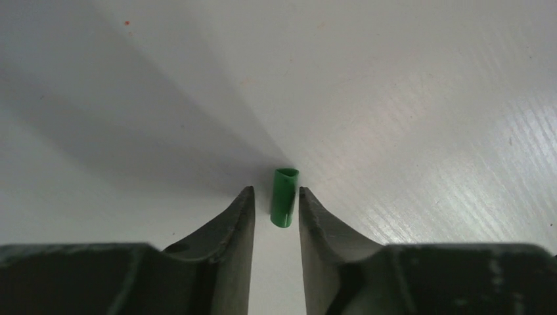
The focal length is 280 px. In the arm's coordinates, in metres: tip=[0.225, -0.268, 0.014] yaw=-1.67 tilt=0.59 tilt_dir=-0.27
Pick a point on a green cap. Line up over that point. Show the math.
Green cap: at (285, 184)
Spot straight below the gripper: (277, 191)
Gap right in the picture ≈ 0.005 m
Gap up in the picture ≈ 0.004 m
Picture right, in the arm's axes = (cos(yaw), sin(yaw)) = (cos(-1.67), sin(-1.67)) = (-0.099, -0.995)
Picture up, in the arm's axes = (-sin(yaw), cos(yaw)) = (0.995, -0.099)
Move = gap right × picture right + gap up × picture up = 0.005 × (-0.099, -0.995) + 0.004 × (0.995, -0.099) = (0.003, -0.005) m
New position = tip + move = (0.225, -0.268) + (0.003, -0.005) = (0.228, -0.273) m
Length of the move = √(0.003² + (-0.005)²) = 0.006 m
Lined up to begin with (within 0.02 m)? 0.006 < 0.02, so yes
